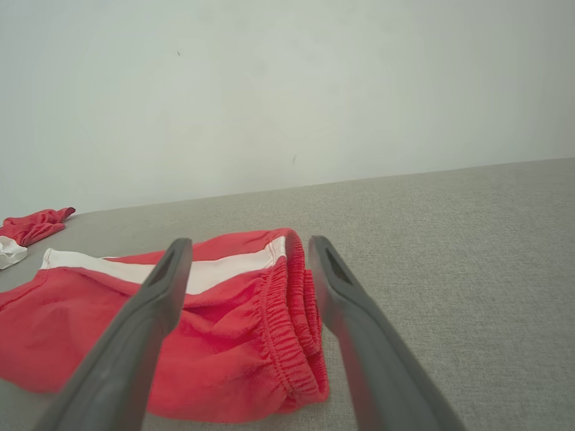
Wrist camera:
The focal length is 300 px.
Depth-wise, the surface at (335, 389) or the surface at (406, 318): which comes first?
the surface at (335, 389)
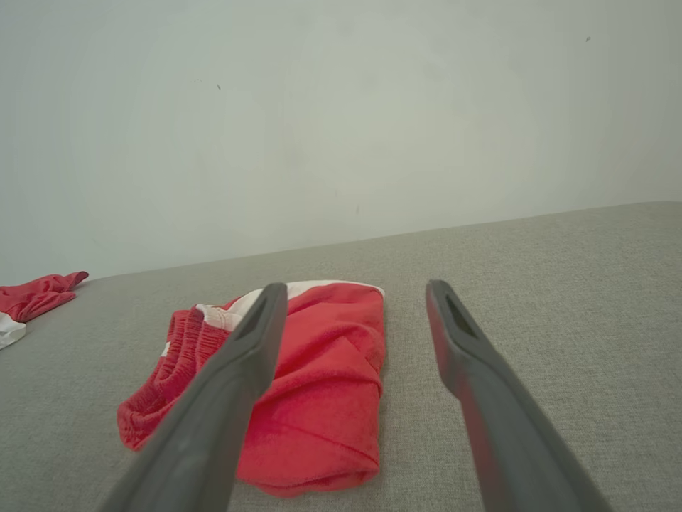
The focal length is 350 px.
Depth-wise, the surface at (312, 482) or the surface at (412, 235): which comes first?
the surface at (312, 482)
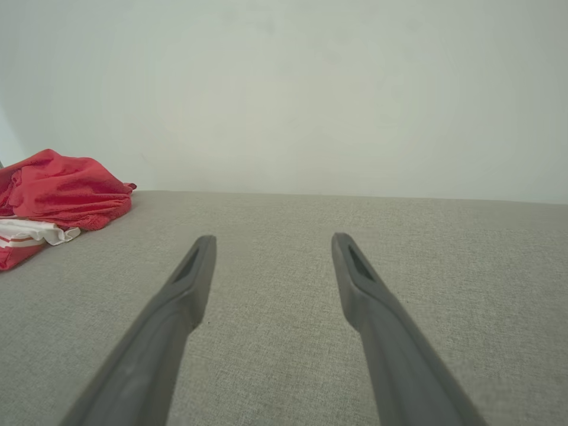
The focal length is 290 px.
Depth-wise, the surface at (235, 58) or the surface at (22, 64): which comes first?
the surface at (235, 58)
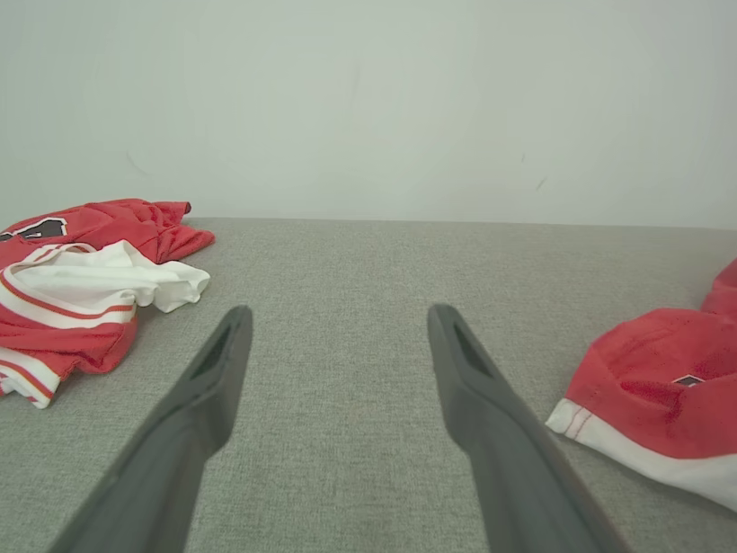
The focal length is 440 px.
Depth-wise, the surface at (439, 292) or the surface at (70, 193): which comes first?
the surface at (439, 292)
